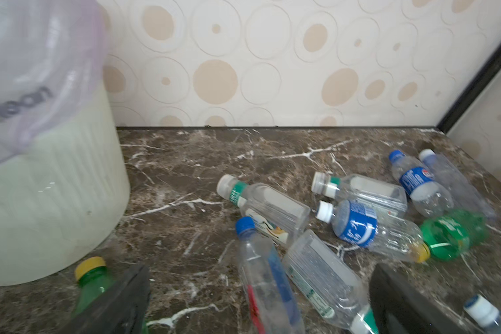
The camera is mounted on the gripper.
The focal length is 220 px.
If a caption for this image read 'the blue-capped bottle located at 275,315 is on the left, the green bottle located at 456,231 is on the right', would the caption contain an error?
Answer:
no
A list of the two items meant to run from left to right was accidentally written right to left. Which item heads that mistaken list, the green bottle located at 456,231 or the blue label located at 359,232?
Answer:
the green bottle
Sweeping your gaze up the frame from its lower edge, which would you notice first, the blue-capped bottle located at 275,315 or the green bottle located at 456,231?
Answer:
the blue-capped bottle
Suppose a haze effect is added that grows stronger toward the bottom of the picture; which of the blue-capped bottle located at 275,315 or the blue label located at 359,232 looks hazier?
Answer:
the blue-capped bottle
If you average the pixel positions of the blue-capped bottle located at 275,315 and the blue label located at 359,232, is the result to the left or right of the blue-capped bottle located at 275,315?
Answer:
right
